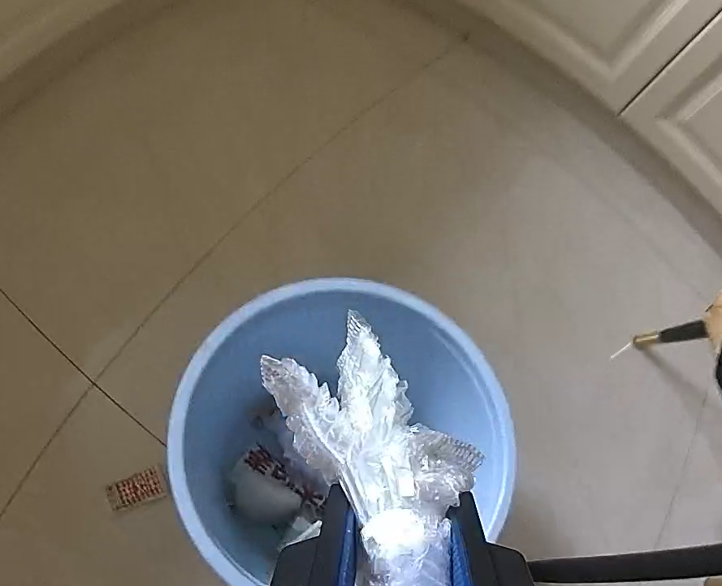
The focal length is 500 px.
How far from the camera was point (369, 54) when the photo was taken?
2.775ft

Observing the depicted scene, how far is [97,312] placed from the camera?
0.554m

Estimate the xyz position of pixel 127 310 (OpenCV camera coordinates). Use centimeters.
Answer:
(-27.0, 1.3, 56.5)

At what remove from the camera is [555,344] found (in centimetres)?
69.1

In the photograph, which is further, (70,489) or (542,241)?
(542,241)

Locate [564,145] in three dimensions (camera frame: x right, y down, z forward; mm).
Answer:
(363, -280, 877)

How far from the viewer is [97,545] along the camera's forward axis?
0.448 meters

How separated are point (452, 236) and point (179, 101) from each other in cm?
45.0

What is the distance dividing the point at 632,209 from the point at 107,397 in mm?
886

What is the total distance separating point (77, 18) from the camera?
658 mm

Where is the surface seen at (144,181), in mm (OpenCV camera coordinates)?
(-285, -156, 643)

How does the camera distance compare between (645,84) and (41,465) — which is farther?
(645,84)

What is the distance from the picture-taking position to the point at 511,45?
3.172ft

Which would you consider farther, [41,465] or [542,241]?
[542,241]

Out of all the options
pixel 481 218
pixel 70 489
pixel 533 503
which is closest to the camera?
pixel 70 489

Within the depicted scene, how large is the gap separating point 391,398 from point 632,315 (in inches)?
29.91

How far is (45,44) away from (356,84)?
0.511 metres

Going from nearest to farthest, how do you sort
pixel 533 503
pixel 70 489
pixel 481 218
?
pixel 70 489, pixel 533 503, pixel 481 218

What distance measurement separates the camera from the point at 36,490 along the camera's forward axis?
1.479 feet

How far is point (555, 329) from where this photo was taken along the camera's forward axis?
27.61 inches

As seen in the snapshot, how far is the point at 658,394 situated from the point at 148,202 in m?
0.788

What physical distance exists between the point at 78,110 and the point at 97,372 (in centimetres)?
41.1

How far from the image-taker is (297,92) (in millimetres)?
768
